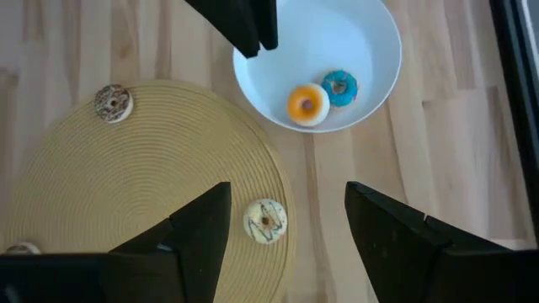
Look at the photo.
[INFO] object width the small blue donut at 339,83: 3.5 cm
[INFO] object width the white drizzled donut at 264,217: 4.8 cm
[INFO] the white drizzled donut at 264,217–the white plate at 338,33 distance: 24.3 cm
